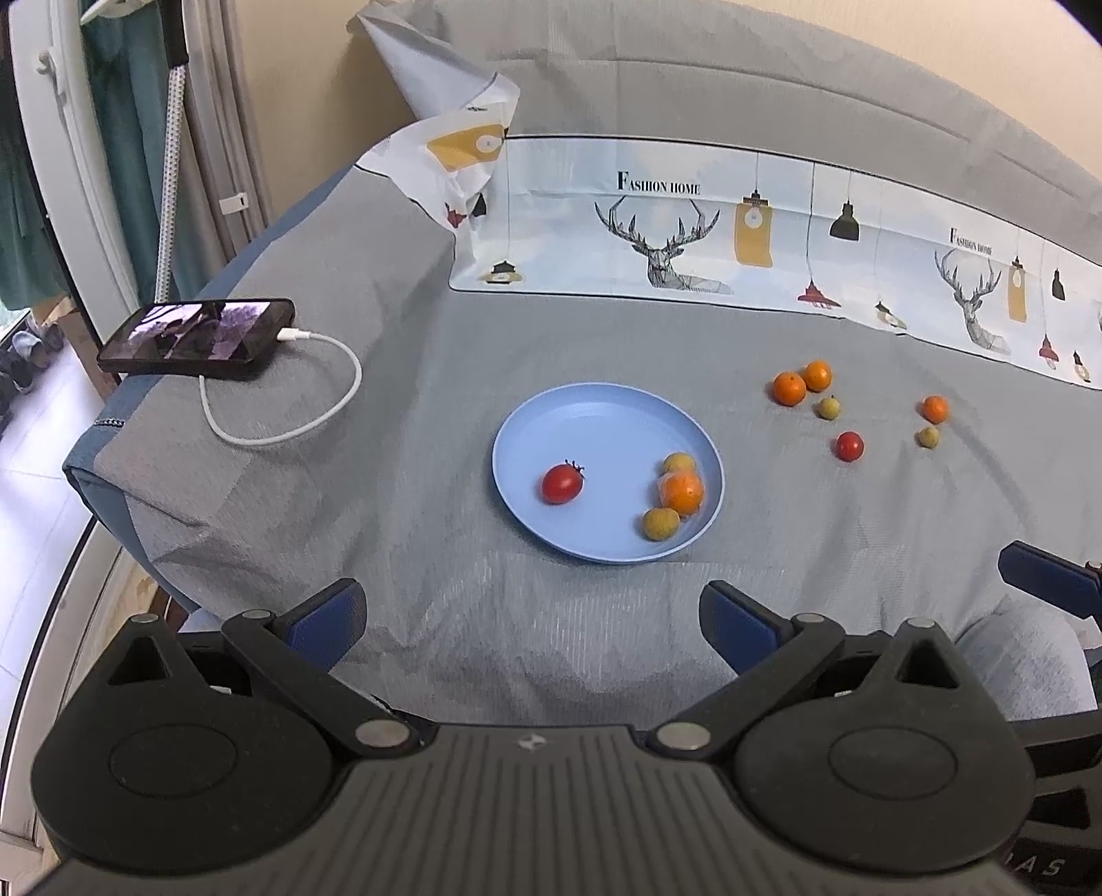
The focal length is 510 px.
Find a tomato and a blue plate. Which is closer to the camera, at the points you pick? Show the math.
Tomato: pixel (562, 483), depth ≈ 40.4 cm
Blue plate: pixel (593, 421), depth ≈ 47.5 cm
Compare the depths: 40.4 < 47.5
Closer to the camera: tomato
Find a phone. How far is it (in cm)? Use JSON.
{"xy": [200, 338], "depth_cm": 28.6}
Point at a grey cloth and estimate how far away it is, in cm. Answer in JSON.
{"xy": [428, 621], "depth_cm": 34.4}
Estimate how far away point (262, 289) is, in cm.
34.2
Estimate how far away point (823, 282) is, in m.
0.69
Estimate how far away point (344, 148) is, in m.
0.81
